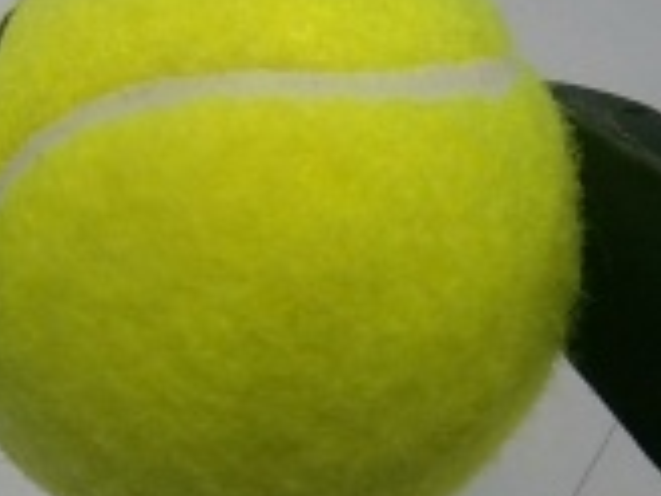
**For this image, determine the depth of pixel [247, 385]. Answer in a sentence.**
That's 6.7 centimetres.

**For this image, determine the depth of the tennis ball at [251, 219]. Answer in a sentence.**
That's 6.5 centimetres.

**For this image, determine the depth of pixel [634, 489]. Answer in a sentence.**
That's 23.2 centimetres.

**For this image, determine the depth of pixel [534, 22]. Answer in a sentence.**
That's 27.8 centimetres.

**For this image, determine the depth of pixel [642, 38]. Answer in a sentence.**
That's 28.5 centimetres.

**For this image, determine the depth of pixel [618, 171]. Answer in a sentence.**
That's 9.4 centimetres.

